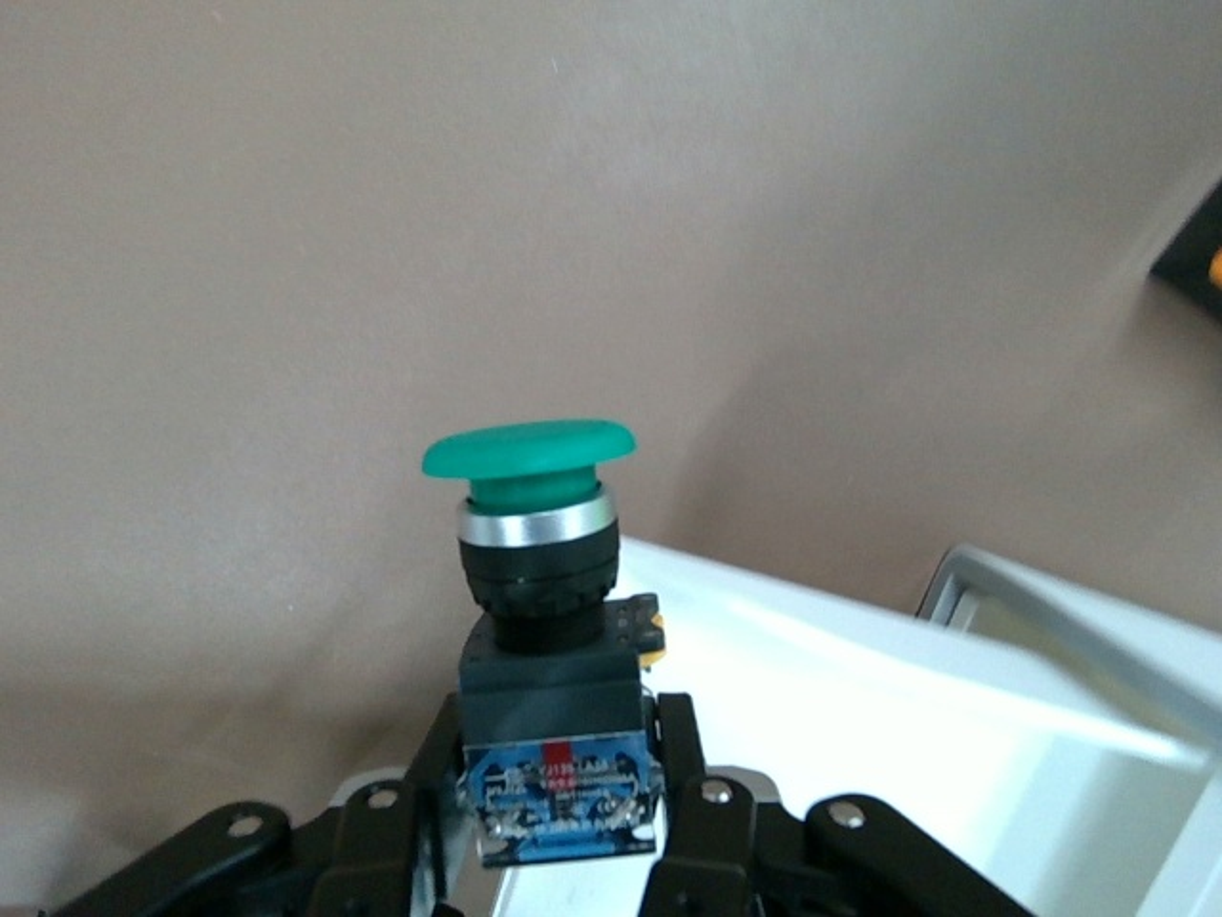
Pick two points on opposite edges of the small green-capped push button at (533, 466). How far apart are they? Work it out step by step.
True size ≈ 3.0 cm
Endpoints: (447, 477), (619, 457)
Apparent size = √((619 - 447)² + (477 - 457)²) = 173 px
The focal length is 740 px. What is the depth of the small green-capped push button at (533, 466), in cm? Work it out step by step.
Distance = focal length × true size / apparent size = 740 × 3.0 / 173 = 12.8 cm
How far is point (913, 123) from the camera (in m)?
0.291
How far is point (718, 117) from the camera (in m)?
0.290
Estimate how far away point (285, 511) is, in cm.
31.8
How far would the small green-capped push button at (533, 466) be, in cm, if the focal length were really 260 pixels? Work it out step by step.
Distance = focal length × true size / apparent size = 260 × 3.0 / 173 = 4.5 cm
